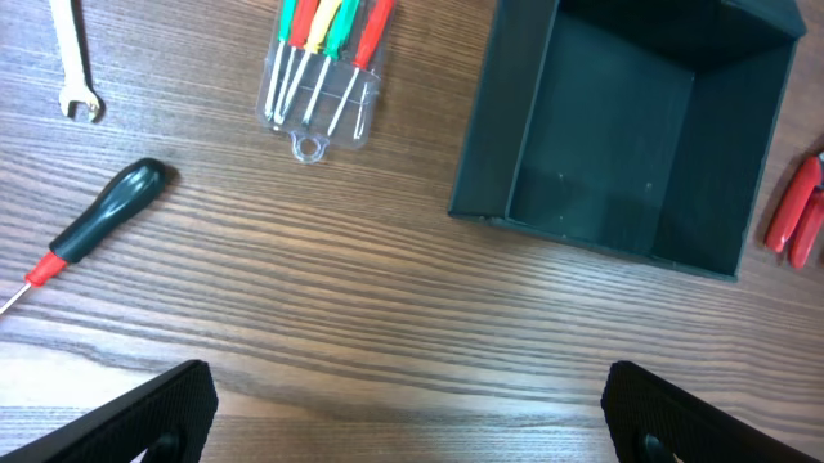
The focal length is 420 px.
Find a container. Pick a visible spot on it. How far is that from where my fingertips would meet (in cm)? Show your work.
Where the fingertips would meet: at (408, 380), depth ~ 9.5 cm
Container: at (616, 148), depth ~ 35.0 cm
Forward = object depth - fingertip depth = 35.0 - 9.5 = 25.5 cm
Right of the fingertips ~ 17.2 cm
Down from the fingertips ~ -10.5 cm
Total distance = sqrt(forward**2 + right**2 + down**2) = sqrt(25.5**2 + 17.2**2 + (-10.5)**2) = 32.5 cm
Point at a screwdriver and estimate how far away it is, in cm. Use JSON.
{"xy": [135, 187], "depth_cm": 24.0}
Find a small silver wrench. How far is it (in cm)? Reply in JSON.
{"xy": [75, 94], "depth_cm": 24.0}
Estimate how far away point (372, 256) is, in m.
0.302
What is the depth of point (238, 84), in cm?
26.7
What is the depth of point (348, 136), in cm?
28.6
